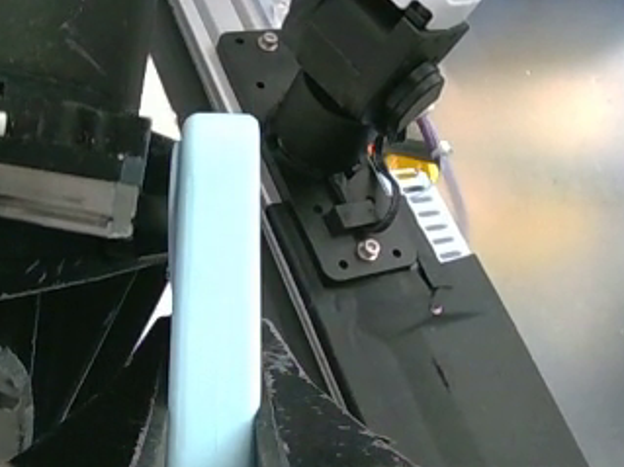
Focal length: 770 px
Behind the spot at (278,157), at a greater camera distance, sits the spot at (550,69), by 7.1 inches.
Judging by eye, the spot at (272,266) is 18.5 inches from the camera.
Judging by eye, the phone at (216,333) is 4.1 inches from the camera.
